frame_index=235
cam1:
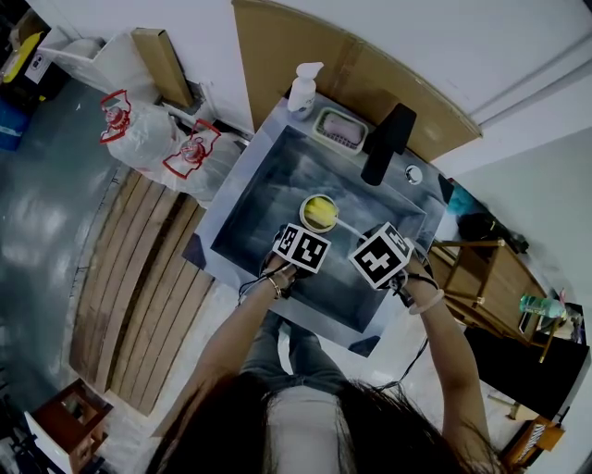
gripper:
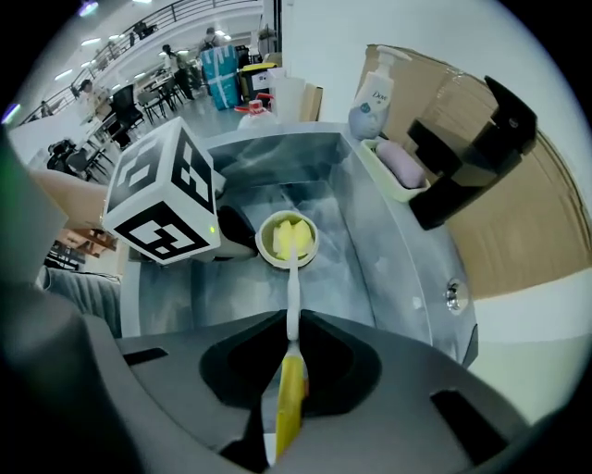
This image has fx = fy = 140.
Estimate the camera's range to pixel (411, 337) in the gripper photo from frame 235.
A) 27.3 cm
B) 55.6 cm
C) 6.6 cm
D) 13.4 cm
D)
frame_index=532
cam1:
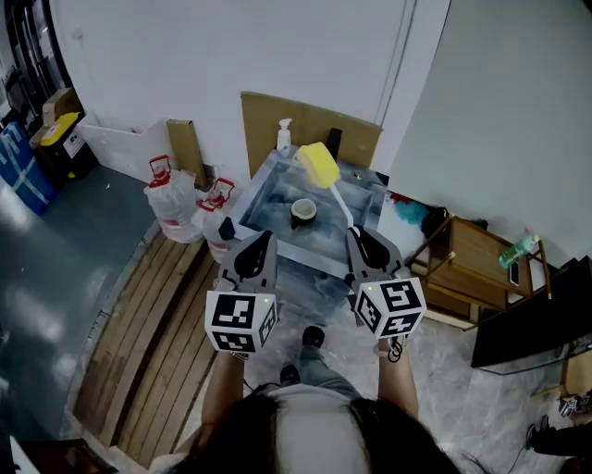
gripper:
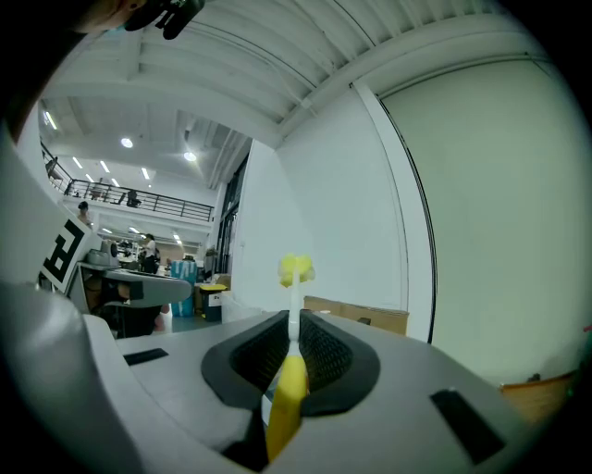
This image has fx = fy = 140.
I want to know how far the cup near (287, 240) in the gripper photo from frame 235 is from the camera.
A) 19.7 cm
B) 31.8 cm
A)
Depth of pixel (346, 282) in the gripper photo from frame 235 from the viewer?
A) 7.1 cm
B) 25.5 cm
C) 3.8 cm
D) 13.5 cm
B)
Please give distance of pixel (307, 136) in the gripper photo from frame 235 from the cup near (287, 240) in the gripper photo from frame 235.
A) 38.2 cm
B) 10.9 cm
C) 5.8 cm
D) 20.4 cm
D)
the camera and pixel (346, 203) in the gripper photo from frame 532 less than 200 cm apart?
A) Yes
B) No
A)
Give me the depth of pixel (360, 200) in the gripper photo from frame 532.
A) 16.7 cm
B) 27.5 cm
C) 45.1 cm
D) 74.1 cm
D)
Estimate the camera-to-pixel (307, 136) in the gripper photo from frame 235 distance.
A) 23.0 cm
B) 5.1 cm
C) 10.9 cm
A)
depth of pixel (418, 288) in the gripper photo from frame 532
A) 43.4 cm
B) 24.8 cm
A)
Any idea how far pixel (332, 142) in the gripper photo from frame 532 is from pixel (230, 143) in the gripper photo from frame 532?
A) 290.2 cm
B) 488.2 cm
B)
